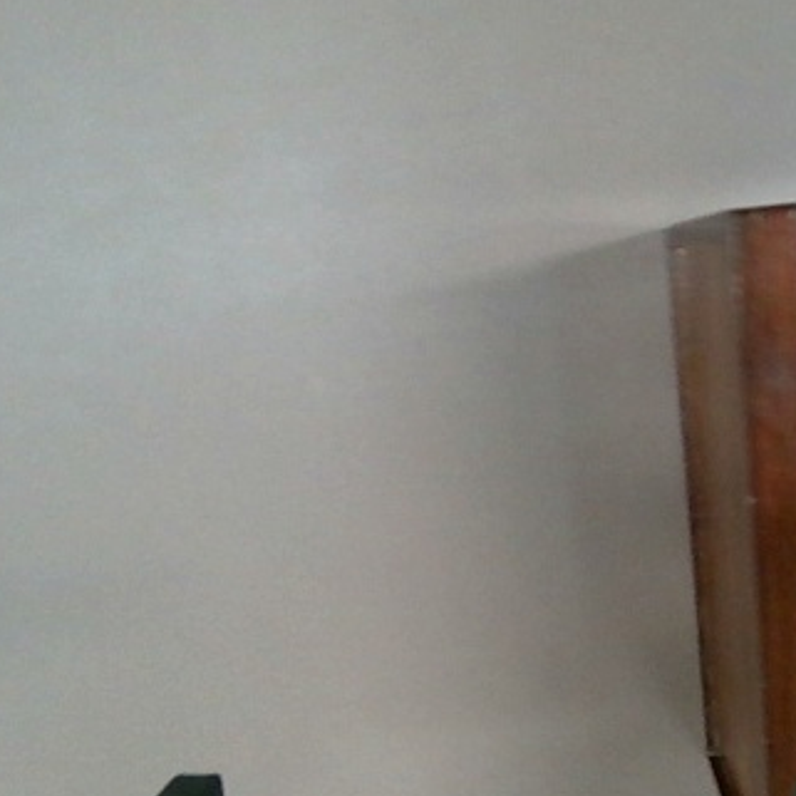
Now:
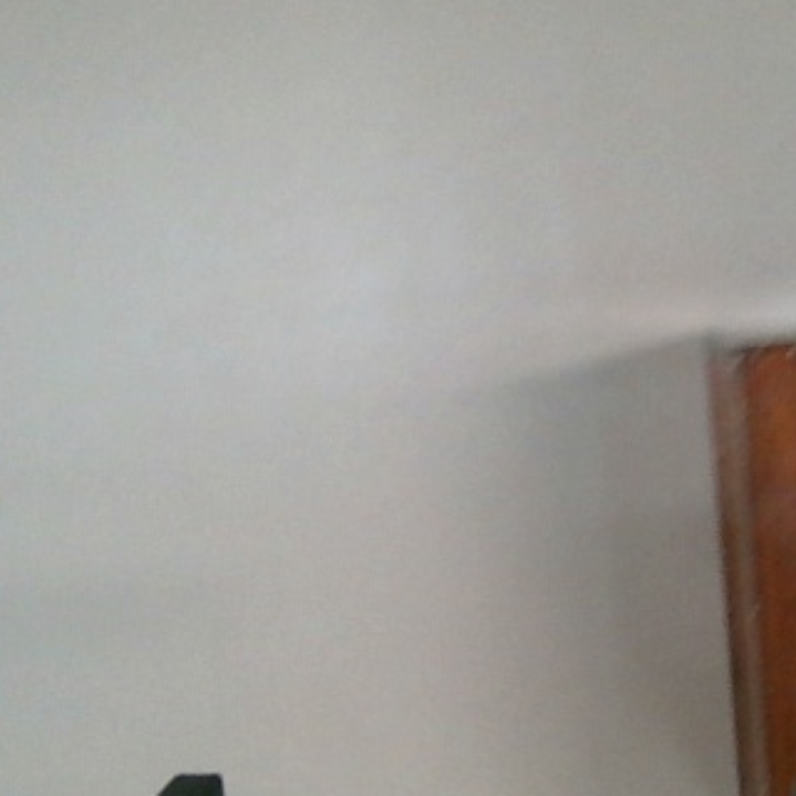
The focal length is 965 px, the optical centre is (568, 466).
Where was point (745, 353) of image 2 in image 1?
[740, 217]
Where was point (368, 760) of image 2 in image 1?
[314, 692]
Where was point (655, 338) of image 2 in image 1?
[615, 234]
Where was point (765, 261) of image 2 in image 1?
[729, 151]
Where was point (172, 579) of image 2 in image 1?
[90, 505]
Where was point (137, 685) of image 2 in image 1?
[55, 623]
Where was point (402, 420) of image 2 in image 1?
[343, 326]
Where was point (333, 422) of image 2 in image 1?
[267, 329]
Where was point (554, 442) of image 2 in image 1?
[508, 347]
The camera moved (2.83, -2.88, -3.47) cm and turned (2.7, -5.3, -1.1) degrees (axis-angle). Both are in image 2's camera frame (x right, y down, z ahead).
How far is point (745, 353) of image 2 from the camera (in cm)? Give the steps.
Same point in image 1: (740, 217)
Lens distortion: small
With the camera's turn undone = (740, 217) rotated by (-2.7, 5.3, 1.1) degrees = (836, 264)
Parallax in x = 836 - 745 = 91 px
Pixels from centre = 836 - 568 = 268 px
Depth = (focal length * move right - pixels from centre * move ahead) / parallax = (965 * 2.83 - 268 * (-3.47)) / 91 = (2730.95 - (-929.96)) / 91 = 3660.91 / 91 = 40.2 cm
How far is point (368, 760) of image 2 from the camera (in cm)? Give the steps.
Same point in image 1: (314, 692)
Lens distortion: small
With the camera's turn undone = (314, 692) rotated by (-2.7, 5.3, 1.1) degrees = (400, 731)
Parallax in x = 400 - 368 = 32 px
Pixels from centre = 400 - 568 = -168 px
Depth = (focal length * move right - pixels from centre * move ahead) / parallax = (965 * 2.83 - (-168) * (-3.47)) / 32 = (2730.95 - 582.96) / 32 = 2147.99 / 32 = 67.1 cm
